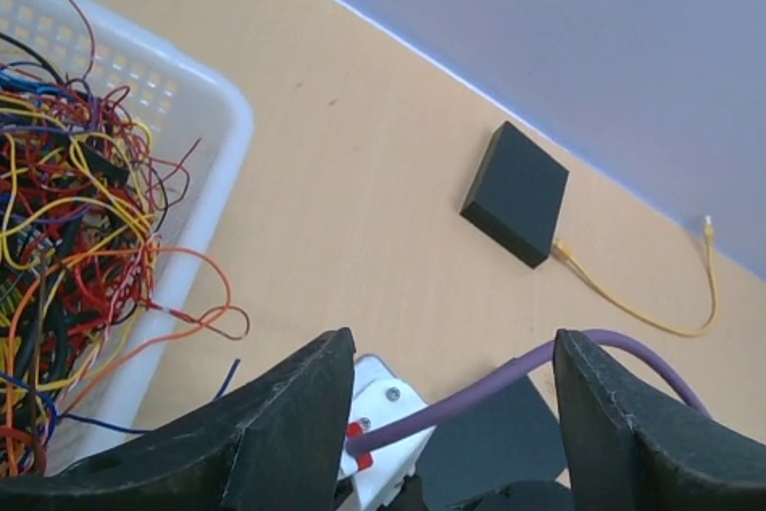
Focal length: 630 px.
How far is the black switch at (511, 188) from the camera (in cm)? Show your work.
Real size ≈ 10.1 cm
Opposite edges: (480, 165), (555, 221)
Apparent size = √((555 − 480)² + (221 − 165)²) = 94 px
Depth = focal length × real size ÷ apparent size = 630 × 10.1 ÷ 94 = 67.7 cm
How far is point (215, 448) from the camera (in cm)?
7.8
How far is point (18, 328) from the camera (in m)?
0.271
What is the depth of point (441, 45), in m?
0.724
